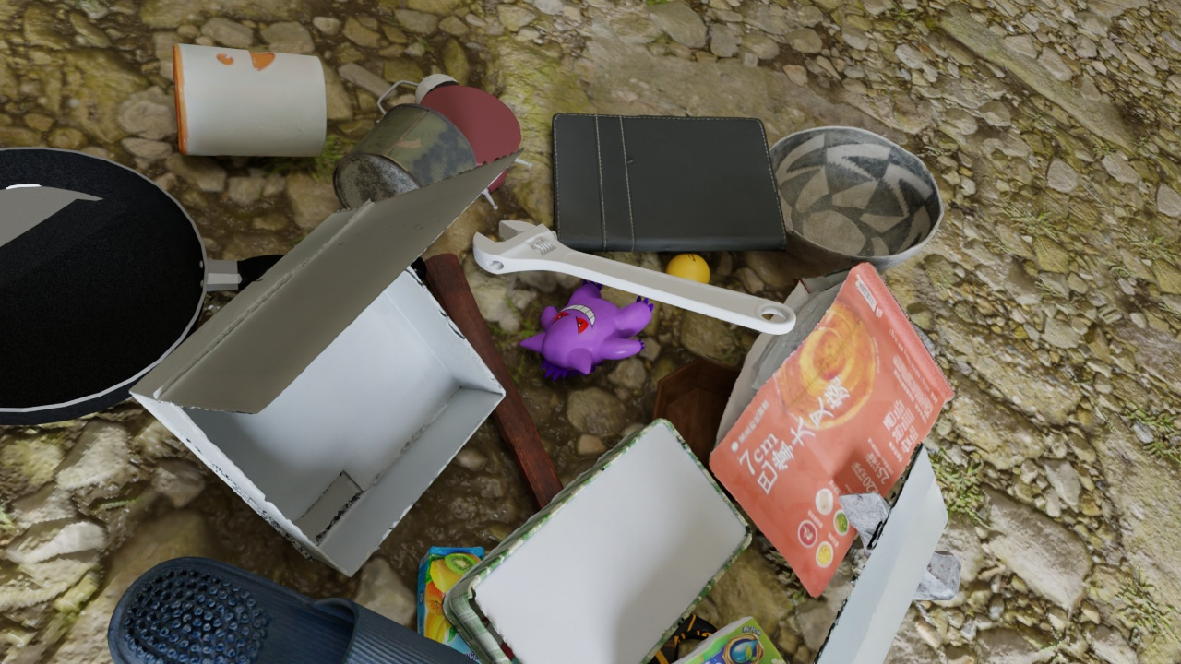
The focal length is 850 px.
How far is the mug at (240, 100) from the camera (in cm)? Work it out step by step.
Edge pixels: (176, 100), (326, 100)
Physical size ~ 11.8 cm
Size in pixels = 326 - 176 = 150 px
Distance = focal length * physical size / size in pixels = 850 * 11.8 / 150 = 66.9 cm
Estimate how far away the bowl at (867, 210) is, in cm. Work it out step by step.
Edge pixels: (780, 200), (942, 200)
Physical size ~ 16.2 cm
Size in pixels = 942 - 780 = 162 px
Distance = focal length * physical size / size in pixels = 850 * 16.2 / 162 = 85.0 cm
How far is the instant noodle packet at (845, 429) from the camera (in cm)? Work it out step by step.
Edge pixels: (866, 264), (813, 595)
Physical size ~ 26.9 cm
Size in pixels = sqrt((866 - 813)**2 + (595 - 264)**2) = 335 px
Distance = focal length * physical size / size in pixels = 850 * 26.9 / 335 = 68.3 cm
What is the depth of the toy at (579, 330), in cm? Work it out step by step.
Edge pixels: (546, 377), (652, 303)
Physical size ~ 10.4 cm
Size in pixels = sqrt((652 - 546)**2 + (377 - 303)**2) = 129 px
Distance = focal length * physical size / size in pixels = 850 * 10.4 / 129 = 68.5 cm
